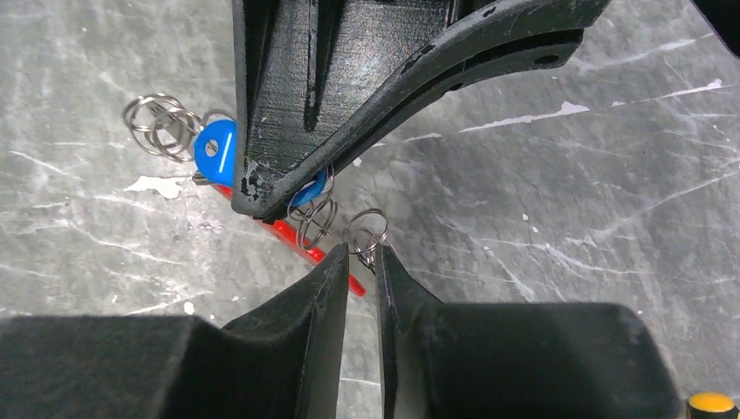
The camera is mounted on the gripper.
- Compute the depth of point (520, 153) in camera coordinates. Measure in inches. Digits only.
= 10.6
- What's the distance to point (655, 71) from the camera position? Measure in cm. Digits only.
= 28.9
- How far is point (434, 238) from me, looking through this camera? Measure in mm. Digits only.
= 253
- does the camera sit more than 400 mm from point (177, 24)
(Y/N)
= N
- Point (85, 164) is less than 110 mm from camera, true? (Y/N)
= N
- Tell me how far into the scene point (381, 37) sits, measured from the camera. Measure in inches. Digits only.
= 4.3
